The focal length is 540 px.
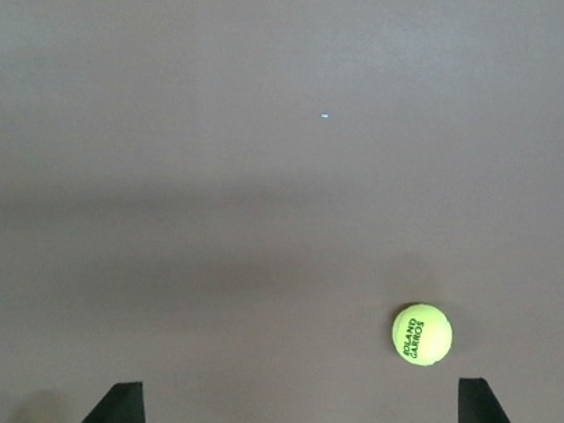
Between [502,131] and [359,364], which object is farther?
[359,364]

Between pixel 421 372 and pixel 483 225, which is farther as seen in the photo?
pixel 421 372

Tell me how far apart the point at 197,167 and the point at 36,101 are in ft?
0.63

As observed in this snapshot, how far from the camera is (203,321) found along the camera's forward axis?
660 millimetres

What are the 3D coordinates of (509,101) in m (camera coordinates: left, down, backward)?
(-0.260, -0.126, -0.583)

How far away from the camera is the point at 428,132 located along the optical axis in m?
0.60

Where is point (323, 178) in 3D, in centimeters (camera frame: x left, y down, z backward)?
(-4.8, -3.8, -61.5)

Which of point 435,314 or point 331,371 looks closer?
point 435,314

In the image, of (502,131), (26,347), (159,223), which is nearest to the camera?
(502,131)

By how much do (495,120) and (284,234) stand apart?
278 mm

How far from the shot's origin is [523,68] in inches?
22.63

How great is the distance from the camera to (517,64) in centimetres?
57.4

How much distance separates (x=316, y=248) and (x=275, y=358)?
14.9 cm

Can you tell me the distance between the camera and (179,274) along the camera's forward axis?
0.65 meters

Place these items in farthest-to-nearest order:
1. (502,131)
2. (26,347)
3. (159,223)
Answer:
(26,347) → (159,223) → (502,131)

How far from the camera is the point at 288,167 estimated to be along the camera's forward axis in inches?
24.23

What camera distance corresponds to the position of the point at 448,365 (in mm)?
653

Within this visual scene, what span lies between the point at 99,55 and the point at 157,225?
200 millimetres

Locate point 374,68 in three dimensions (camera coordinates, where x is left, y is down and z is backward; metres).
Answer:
(-0.104, -0.161, -0.587)

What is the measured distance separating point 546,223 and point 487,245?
76 millimetres

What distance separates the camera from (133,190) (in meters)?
0.63

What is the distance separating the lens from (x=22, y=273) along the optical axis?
662 mm

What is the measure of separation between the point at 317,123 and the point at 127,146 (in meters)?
0.22
